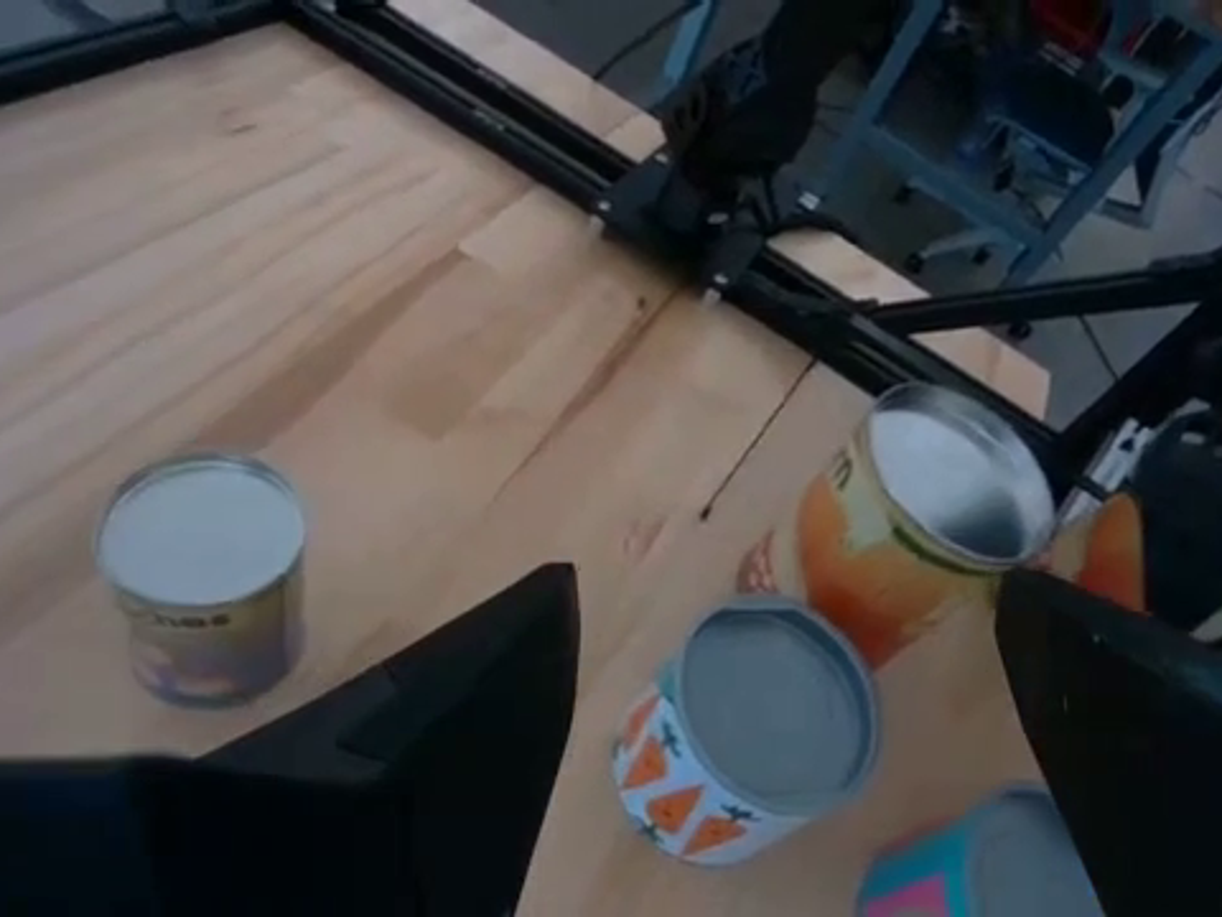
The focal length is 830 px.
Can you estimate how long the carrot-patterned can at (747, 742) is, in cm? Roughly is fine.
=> 8cm
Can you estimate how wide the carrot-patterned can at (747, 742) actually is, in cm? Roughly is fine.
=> 6cm
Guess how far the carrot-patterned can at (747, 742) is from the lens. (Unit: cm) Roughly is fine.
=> 23cm
